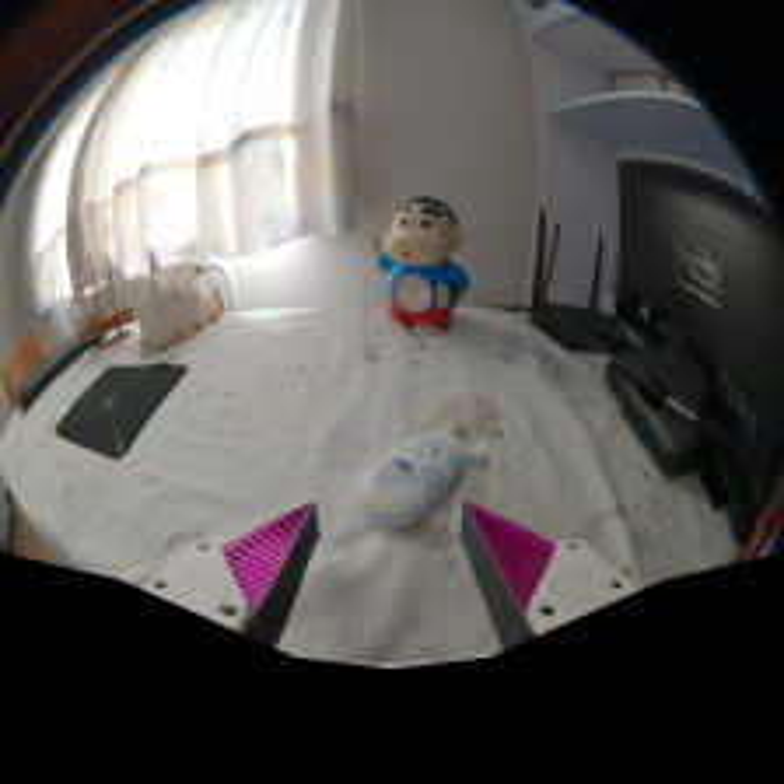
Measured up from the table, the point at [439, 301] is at 6 cm.
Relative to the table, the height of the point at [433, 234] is 17 cm.
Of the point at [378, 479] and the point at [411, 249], the point at [378, 479] is lower.
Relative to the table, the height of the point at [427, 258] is 13 cm.
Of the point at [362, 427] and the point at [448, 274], the point at [448, 274] is higher.
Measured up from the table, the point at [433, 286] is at 8 cm.
